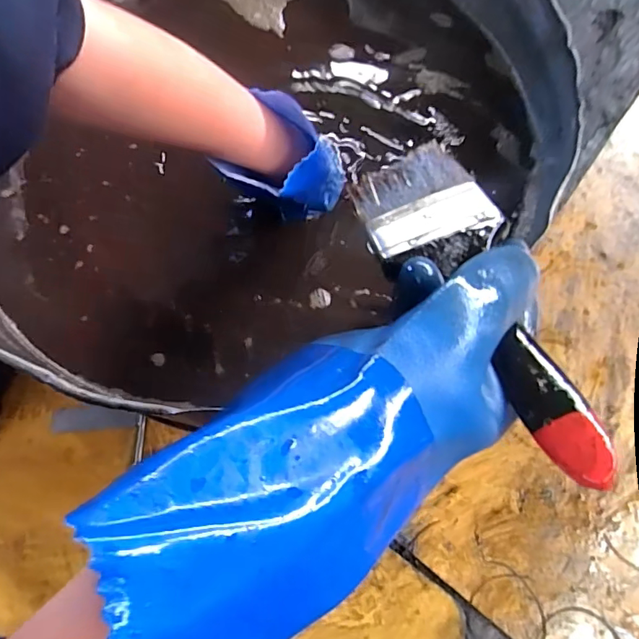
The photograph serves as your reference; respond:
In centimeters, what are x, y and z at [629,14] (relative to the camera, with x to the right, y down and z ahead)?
(59.2, -58.2, 92.9)

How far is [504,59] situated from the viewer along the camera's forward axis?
0.502 metres

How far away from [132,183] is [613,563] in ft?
2.539

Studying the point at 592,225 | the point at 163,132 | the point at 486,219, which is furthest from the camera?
the point at 592,225

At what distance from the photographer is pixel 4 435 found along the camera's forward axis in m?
0.698

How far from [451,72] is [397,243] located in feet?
1.100

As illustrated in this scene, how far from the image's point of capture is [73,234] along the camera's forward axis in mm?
443

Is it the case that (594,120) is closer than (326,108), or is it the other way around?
(326,108)

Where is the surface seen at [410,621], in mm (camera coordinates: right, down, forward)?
(117, 391, 630)

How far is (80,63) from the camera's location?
0.251 metres

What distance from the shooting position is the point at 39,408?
2.280ft

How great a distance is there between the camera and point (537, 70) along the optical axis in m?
0.461

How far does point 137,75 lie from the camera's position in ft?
0.896

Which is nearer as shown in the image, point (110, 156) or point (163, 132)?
point (163, 132)

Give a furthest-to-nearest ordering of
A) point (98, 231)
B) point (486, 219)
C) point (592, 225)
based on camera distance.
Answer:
point (592, 225), point (98, 231), point (486, 219)

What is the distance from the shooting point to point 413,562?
0.657m

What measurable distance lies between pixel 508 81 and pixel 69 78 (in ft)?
1.372

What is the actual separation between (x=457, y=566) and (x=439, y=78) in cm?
60.7

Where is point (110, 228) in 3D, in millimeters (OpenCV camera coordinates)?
(-194, -85, 452)

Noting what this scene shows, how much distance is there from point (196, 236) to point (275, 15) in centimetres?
25.8

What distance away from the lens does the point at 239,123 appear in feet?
1.087

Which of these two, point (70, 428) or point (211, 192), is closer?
point (211, 192)

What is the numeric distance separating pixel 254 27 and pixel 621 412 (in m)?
0.724
